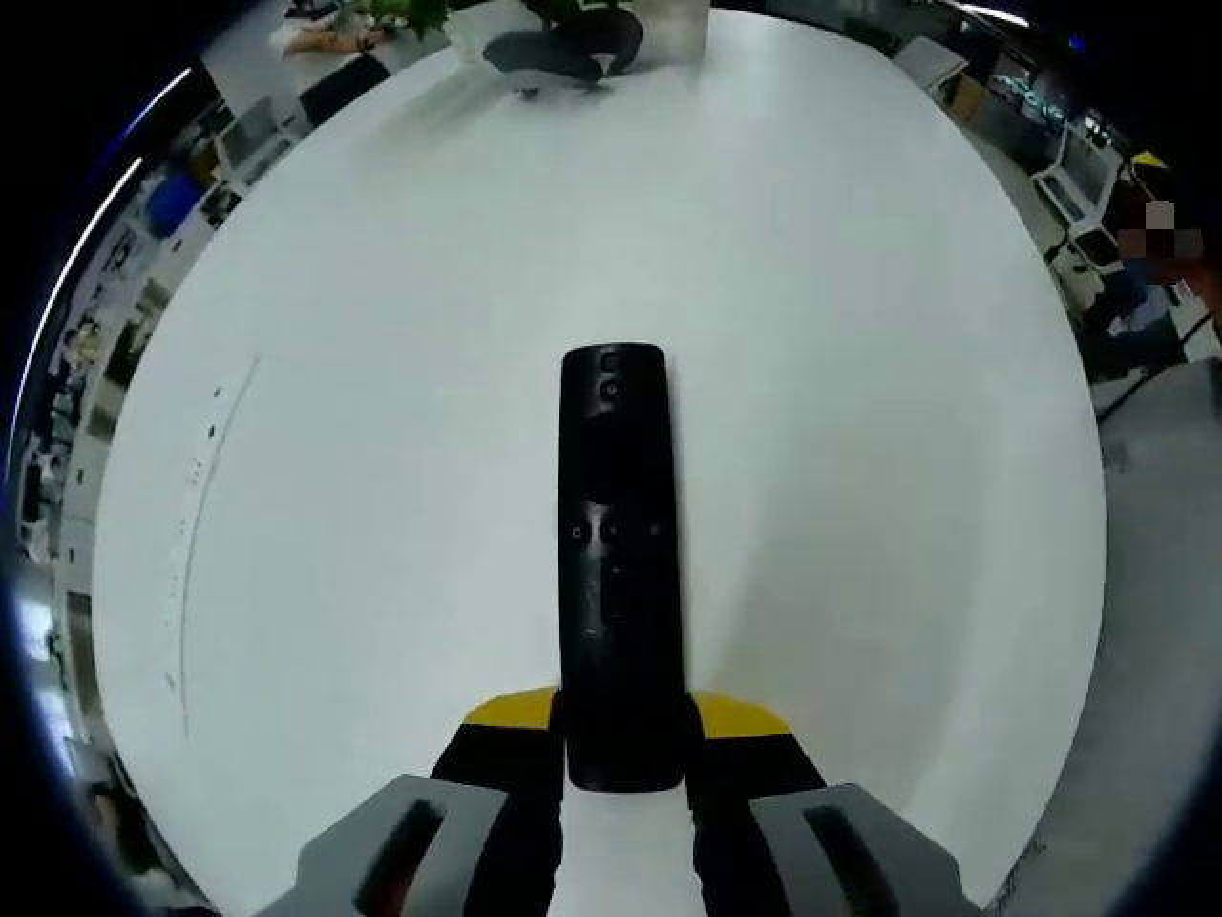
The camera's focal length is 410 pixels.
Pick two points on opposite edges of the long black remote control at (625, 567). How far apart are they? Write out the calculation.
Physical size ≈ 3.6 cm
Endpoints: (558, 569), (678, 567)
Size in pixels = √((678 - 558)² + (569 - 567)²) = 120 px
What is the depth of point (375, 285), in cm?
17.6
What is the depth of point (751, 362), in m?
0.149
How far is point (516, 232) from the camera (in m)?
0.176
